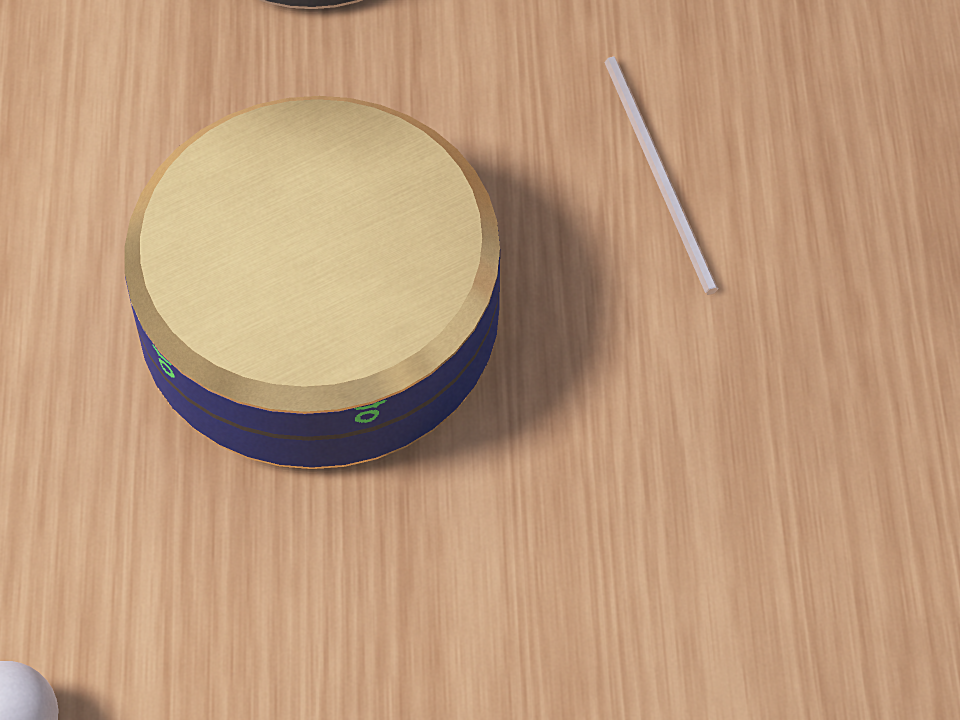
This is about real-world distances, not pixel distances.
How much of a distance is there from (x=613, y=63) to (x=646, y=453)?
0.361 ft

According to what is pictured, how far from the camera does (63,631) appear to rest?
0.512 metres

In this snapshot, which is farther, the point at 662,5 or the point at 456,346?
the point at 662,5

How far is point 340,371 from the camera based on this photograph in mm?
505

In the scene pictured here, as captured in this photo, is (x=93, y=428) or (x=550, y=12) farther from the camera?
(x=550, y=12)

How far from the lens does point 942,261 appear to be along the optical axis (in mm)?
561

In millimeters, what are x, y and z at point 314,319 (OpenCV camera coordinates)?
(-36, -9, 512)

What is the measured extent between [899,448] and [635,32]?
133 mm

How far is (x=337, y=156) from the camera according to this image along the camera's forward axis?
534 millimetres

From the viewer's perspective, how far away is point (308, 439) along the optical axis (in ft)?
1.691

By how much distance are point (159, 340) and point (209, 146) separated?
0.167ft

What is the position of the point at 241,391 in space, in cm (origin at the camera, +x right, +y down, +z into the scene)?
(-5.2, 0.7, 50.5)

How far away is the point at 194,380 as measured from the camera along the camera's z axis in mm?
509

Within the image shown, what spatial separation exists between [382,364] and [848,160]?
0.465 ft

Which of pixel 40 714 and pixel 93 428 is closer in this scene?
pixel 40 714

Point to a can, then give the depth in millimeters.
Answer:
[315, 281], 517 millimeters

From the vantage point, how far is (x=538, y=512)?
52.7cm

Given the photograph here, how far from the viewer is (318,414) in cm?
50.6
